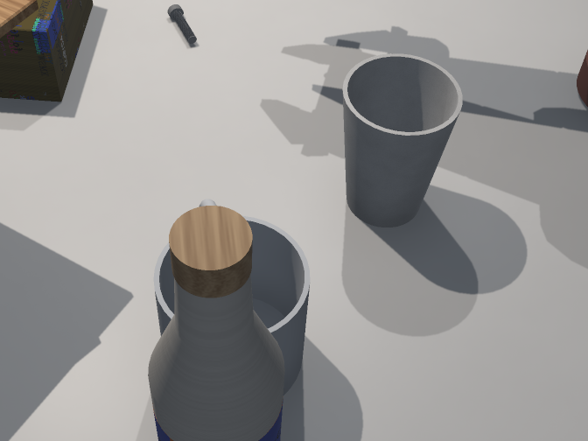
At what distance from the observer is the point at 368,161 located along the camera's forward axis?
0.57 metres

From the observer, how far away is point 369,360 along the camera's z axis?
1.830ft

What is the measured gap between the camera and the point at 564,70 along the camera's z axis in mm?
746

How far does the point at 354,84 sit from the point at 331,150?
98 millimetres

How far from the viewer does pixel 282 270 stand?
53.9cm

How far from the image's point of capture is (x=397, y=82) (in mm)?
602

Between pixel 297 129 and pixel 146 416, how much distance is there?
261 millimetres

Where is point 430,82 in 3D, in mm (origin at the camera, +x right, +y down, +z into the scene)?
(92, -92, 592)

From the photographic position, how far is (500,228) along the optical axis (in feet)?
2.07

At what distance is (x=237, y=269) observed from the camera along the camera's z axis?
318mm

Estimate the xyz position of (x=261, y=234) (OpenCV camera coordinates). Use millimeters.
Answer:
(-19, 9, 526)

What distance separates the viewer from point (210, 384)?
361 millimetres

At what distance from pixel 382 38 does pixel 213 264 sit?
1.613ft

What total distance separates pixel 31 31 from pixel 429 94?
28.8 centimetres

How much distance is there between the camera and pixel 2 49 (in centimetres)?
65.6

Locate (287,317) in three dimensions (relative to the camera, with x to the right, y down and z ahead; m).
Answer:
(-0.003, 0.052, 0.478)
